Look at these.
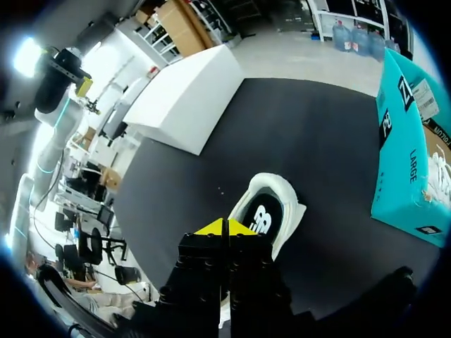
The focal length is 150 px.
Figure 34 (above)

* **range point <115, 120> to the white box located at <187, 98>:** 161.4 centimeters
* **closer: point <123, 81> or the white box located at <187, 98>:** The white box located at <187, 98>
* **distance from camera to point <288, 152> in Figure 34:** 27.4 centimeters
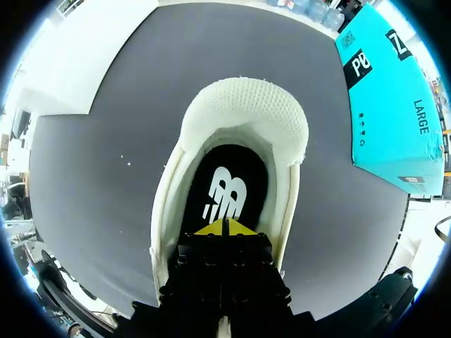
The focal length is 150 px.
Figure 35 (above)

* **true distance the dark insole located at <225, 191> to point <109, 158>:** 15.5 centimeters
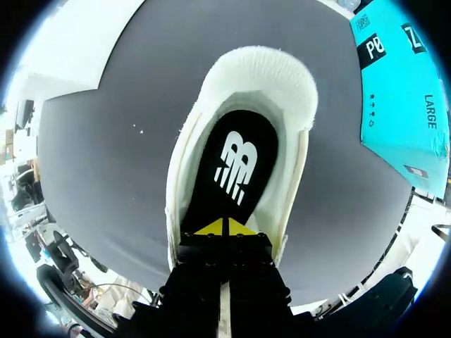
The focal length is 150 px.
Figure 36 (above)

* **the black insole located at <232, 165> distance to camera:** 12.3 centimeters
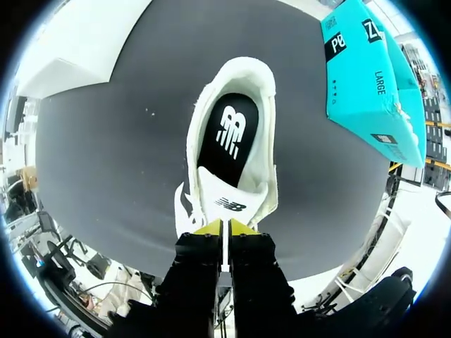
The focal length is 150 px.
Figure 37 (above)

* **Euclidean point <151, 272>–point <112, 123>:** 32.5 centimeters
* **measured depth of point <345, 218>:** 26.9 centimeters
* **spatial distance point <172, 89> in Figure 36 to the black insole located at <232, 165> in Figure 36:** 11.5 centimeters
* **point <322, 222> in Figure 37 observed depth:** 25.9 centimeters
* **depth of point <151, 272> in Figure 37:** 24.8 centimeters
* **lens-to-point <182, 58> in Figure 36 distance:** 14.1 centimeters
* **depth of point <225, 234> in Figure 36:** 8.4 centimeters
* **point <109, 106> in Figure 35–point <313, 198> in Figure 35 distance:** 29.9 centimeters
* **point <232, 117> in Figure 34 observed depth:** 38.3 centimeters
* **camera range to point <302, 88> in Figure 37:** 21.0 centimeters
